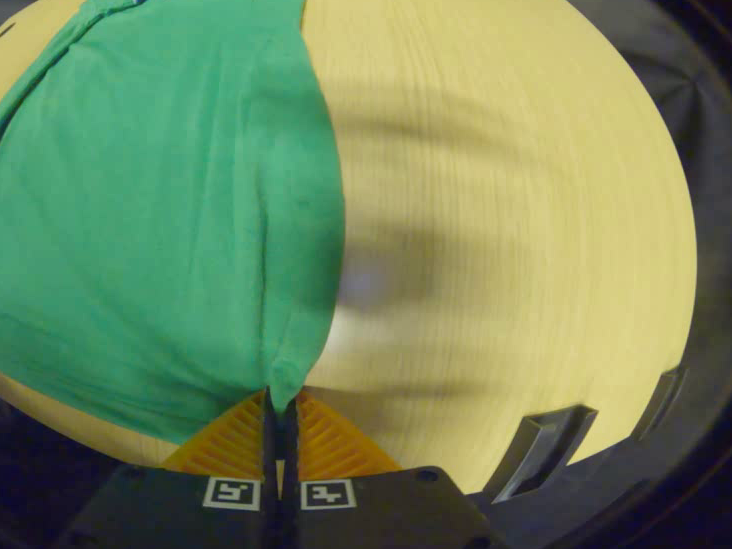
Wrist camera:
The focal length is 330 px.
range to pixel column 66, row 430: 0.116 meters
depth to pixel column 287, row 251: 0.133 meters
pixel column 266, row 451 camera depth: 0.086 meters
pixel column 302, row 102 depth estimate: 0.138 meters
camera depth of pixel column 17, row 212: 0.106 meters
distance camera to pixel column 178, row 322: 0.126 meters
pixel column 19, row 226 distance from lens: 0.107 meters
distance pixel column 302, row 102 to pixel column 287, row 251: 0.088 meters
